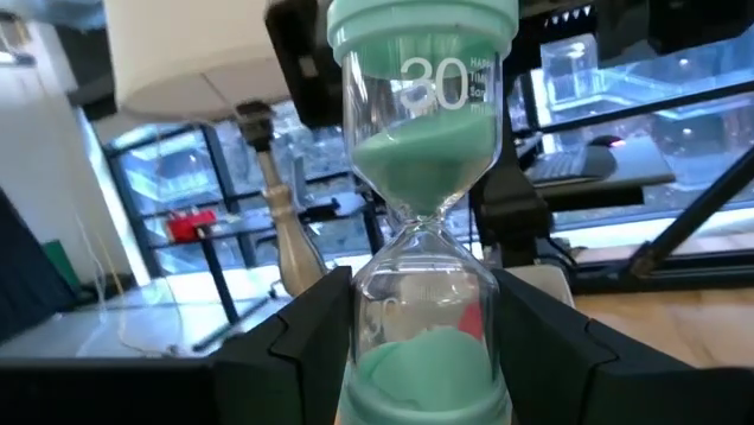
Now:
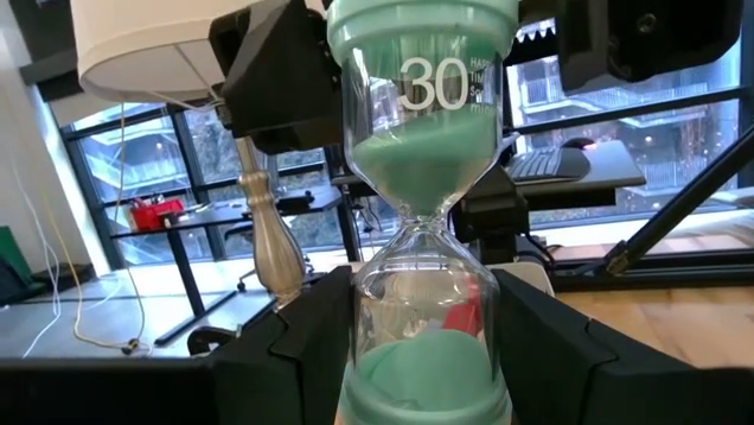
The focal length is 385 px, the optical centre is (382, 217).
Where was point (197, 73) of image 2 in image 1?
[221, 95]
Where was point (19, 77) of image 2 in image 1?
[66, 101]
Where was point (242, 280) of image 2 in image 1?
[273, 287]
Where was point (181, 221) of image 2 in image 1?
[215, 231]
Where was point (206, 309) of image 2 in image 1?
[240, 315]
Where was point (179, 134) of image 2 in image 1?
[210, 147]
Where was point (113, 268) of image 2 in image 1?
[152, 277]
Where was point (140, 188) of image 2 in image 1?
[176, 200]
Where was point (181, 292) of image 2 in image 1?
[216, 299]
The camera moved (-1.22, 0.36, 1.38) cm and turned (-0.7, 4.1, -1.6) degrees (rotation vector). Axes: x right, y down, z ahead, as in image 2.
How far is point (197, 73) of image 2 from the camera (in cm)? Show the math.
Match in image 1: (221, 95)
Lens distortion: small
Without the rotation = (221, 95) rotated by (0.7, -4.1, 1.6) degrees = (191, 81)
Shift in y = 81 - 73 = 8 px, too small to triangulate
Estimated depth: about 34.8 cm
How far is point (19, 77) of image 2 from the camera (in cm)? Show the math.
Match in image 1: (66, 101)
Lens distortion: small
Without the rotation = (66, 101) rotated by (0.7, -4.1, 1.6) degrees = (19, 78)
Shift in y = 78 - 77 = 1 px, too small to triangulate
Estimated depth: about 374.4 cm
